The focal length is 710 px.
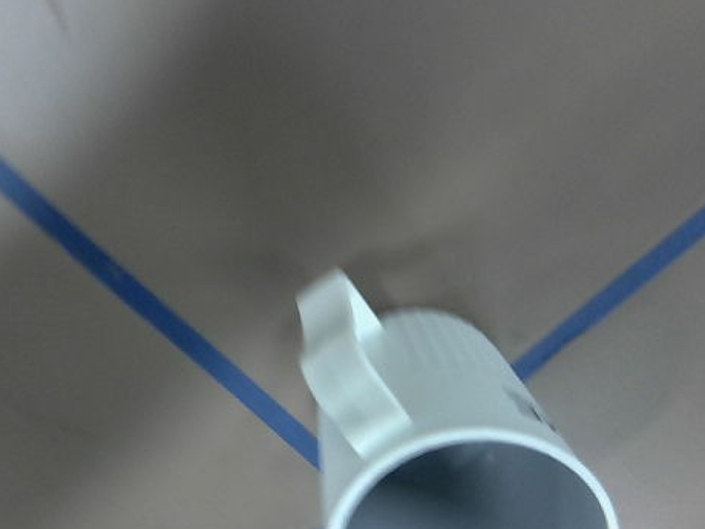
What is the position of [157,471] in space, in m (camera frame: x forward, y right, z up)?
(0.311, -0.088, -0.093)

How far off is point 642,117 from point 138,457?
9.98 inches

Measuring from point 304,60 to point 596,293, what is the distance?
6.02 inches

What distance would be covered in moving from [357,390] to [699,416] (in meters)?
0.175

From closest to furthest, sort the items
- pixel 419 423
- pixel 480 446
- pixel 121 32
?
pixel 419 423 → pixel 121 32 → pixel 480 446

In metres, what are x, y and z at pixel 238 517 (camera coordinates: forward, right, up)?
(0.320, -0.053, -0.117)

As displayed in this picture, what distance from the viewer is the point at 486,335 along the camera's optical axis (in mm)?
304

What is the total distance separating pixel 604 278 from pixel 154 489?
0.218 metres

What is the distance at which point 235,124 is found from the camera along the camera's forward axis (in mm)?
274

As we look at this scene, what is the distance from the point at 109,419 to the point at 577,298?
0.680 feet

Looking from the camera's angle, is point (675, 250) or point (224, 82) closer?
point (224, 82)

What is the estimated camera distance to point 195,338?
0.968 feet

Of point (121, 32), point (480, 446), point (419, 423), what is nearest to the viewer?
point (419, 423)

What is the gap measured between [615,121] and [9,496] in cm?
30.4

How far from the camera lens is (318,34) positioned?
26.8 centimetres

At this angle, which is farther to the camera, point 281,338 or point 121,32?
point 281,338

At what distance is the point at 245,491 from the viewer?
31.7 cm

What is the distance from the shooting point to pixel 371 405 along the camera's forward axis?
0.767 feet

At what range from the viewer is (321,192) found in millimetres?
283

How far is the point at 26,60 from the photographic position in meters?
0.263

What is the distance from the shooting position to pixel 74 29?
26.1 centimetres

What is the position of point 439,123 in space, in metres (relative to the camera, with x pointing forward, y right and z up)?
(0.280, 0.033, 0.054)

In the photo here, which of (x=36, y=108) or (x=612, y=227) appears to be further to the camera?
(x=612, y=227)
